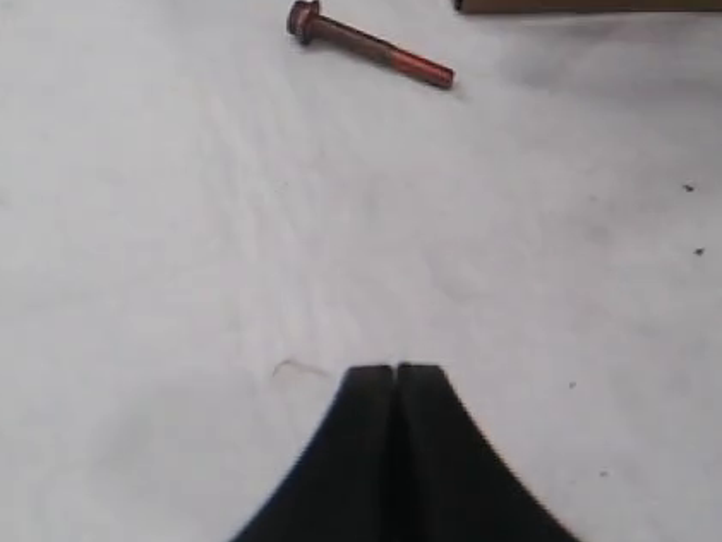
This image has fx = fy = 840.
<question>How far away does pixel [414, 35] sit from the point where this was shot? Round it. Don't use digits.</question>
<answer>thirty-eight centimetres</answer>
<question>What's the straight distance from pixel [702, 287] over to pixel [31, 162]? Round it. Don't use digits.</question>
<answer>twenty-five centimetres</answer>
<question>Pixel [199, 81] and pixel [252, 280]: which one is nearer to the camera?</question>
<answer>pixel [252, 280]</answer>
<question>I'd like the distance from the camera to pixel [350, 433]. Round it. Don't use digits.</question>
<answer>ten centimetres</answer>
<question>how far away is pixel [331, 167] from the camera in this shot
Round it. Don't use digits.</question>
<answer>thirty-two centimetres</answer>
<question>How far would I have to move to get from pixel [350, 433] to pixel [199, 81] in a straight line? Round it. Don't use digits.</question>
<answer>twenty-seven centimetres</answer>
